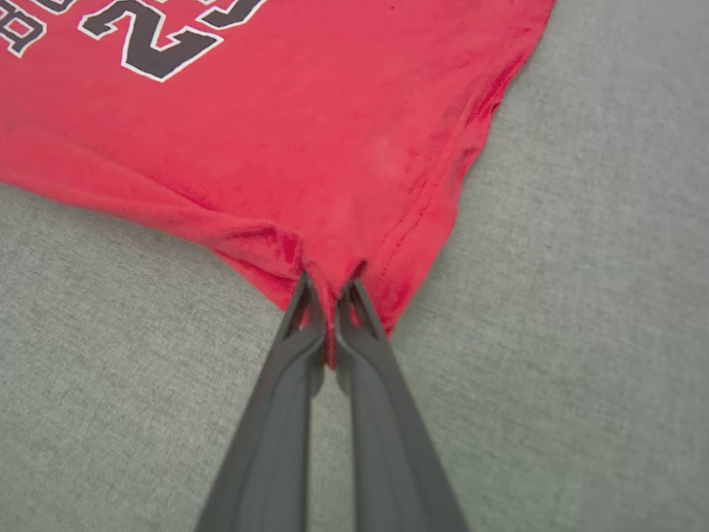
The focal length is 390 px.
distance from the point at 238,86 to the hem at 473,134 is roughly 11.6 centimeters
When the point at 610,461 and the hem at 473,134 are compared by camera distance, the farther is the hem at 473,134.
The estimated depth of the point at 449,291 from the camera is 15.7 centimeters.
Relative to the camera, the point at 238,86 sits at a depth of 18.7 centimeters.
